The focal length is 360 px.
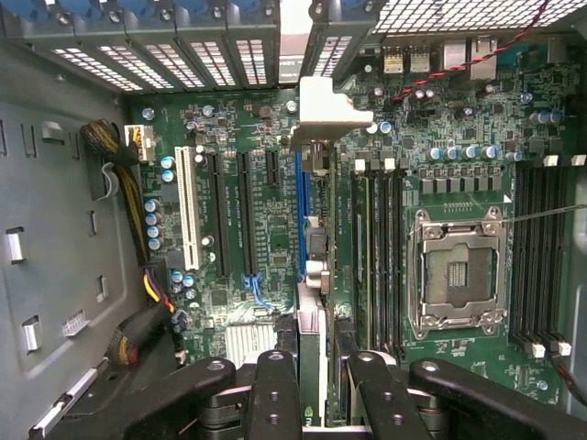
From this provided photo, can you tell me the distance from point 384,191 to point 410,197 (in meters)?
0.022

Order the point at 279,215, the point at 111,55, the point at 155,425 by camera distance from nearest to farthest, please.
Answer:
the point at 155,425 → the point at 111,55 → the point at 279,215

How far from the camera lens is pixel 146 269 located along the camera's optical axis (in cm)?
24.3

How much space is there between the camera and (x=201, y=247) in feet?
0.861

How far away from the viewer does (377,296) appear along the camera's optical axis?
275 millimetres

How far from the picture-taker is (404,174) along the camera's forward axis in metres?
0.249

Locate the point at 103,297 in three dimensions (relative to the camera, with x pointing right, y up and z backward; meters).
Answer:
(-0.111, -0.043, -0.210)

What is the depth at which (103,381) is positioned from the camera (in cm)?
18.7

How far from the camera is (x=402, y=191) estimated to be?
0.260 meters

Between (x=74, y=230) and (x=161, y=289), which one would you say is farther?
(x=161, y=289)

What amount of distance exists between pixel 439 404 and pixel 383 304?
184 mm

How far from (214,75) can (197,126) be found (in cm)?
4.9

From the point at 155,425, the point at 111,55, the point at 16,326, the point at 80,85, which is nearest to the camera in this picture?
the point at 155,425

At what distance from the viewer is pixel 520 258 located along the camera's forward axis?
0.274 metres

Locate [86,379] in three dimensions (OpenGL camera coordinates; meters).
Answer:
(-0.105, -0.079, -0.181)

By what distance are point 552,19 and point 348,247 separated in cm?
18.5

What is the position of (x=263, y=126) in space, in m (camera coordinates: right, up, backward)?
(-0.020, 0.070, -0.255)

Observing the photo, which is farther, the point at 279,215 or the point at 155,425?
the point at 279,215

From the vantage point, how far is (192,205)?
24.7 centimetres

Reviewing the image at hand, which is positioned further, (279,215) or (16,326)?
(279,215)

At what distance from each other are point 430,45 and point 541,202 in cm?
14.4

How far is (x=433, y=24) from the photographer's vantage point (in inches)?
8.09

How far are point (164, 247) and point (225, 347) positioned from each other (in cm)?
9.0
